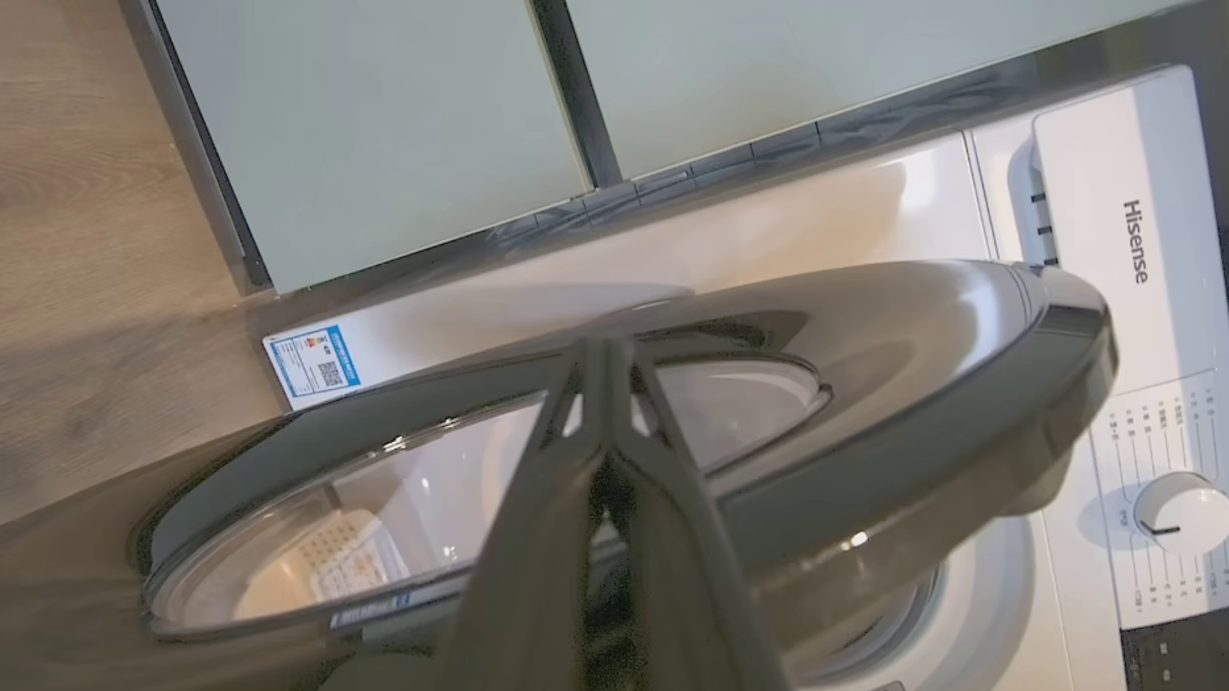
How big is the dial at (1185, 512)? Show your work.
Real size ≈ 5.2 cm
Edges: (1157, 541), (1213, 485)
Size in pixels = √((1213 - 1157)² + (541 - 485)²) = 79 px
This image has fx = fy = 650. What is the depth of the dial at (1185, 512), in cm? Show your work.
Depth = focal length · real size / size in pixels = 650 · 5.2 / 79 = 42.8 cm
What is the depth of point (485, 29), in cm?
47.4
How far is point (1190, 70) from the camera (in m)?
0.343
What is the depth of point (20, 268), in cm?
54.0
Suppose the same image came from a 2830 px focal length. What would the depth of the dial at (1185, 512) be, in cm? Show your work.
Depth = focal length · real size / size in pixels = 2830 · 5.2 / 79 = 186.3 cm
